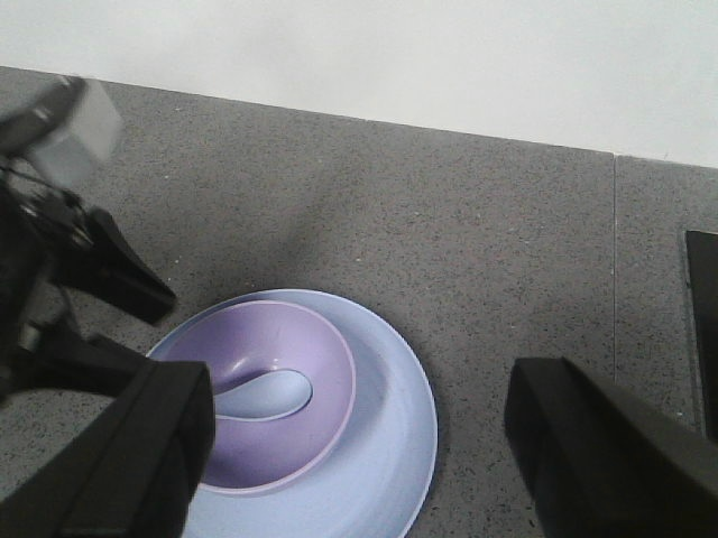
Seen from the camera, point <228, 44> lies at a depth of twenty-five inches.
In the comparison between point <269, 450> and point <91, 246>, the closer to the camera is point <91, 246>.
Given point <441, 296> and point <108, 386>, the farther one from the lens is point <441, 296>.
distance from point <441, 296> to point <228, 44> is roughly fifteen inches
The camera is separated from point <543, 287> by nineteen inches.
